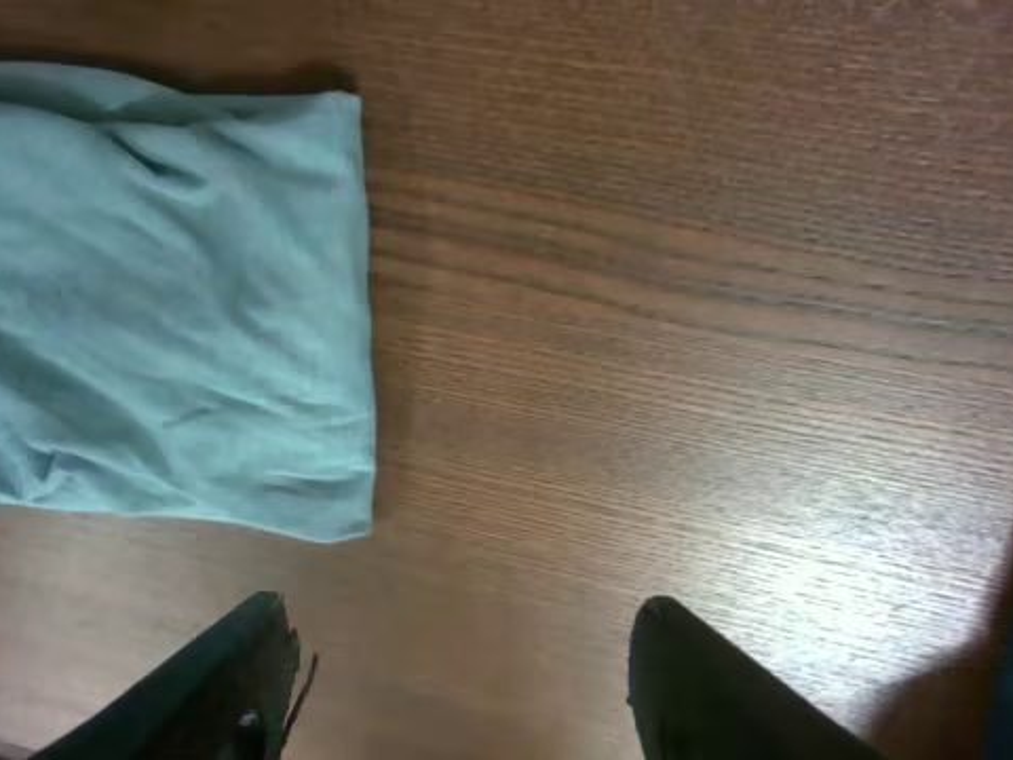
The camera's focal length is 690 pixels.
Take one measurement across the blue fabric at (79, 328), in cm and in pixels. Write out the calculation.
Physical size ≈ 16.3 cm
Endpoints: (75, 510), (87, 69)
Apparent size = √((87 − 75)² + (510 − 69)²) = 441 px
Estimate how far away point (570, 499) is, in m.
0.244
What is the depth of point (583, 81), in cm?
19.4
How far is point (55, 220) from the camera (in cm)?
22.9
